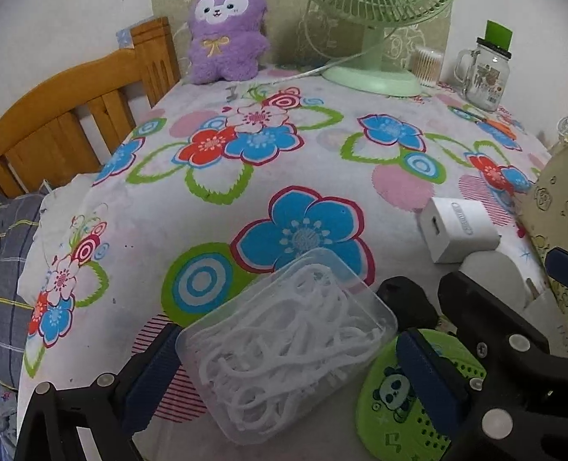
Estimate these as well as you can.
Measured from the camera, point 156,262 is 15.0 cm away.
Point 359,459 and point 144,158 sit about 29.5 cm from each other.
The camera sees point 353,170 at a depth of 19.9 cm.
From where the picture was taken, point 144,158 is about 23.2 cm away.
